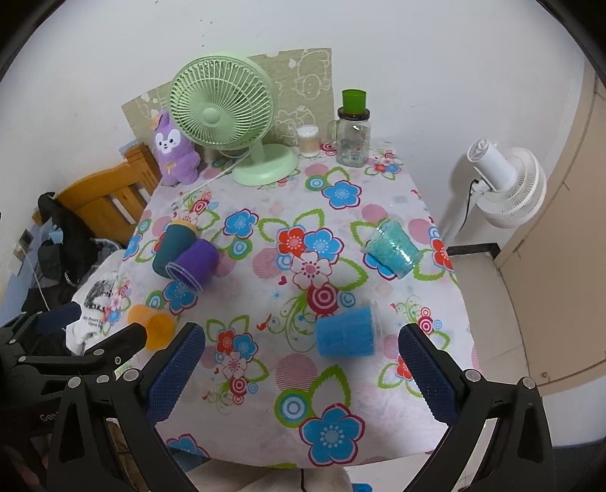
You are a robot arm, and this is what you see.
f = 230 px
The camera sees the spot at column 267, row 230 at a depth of 0.451 metres.
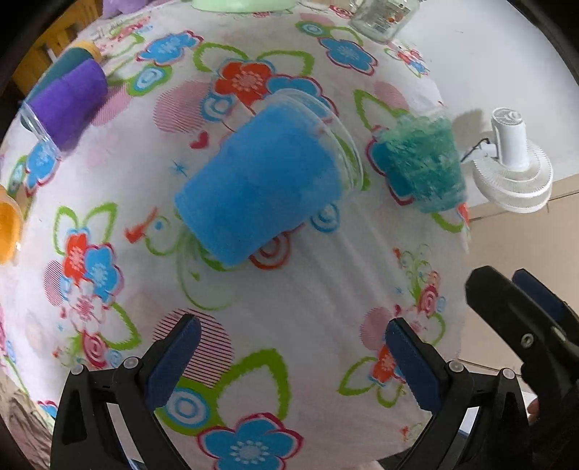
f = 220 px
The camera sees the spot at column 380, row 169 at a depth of 0.179 metres.
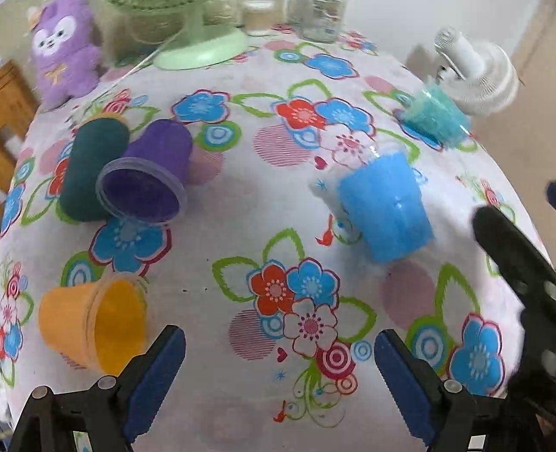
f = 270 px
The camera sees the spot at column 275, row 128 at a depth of 0.283 metres.
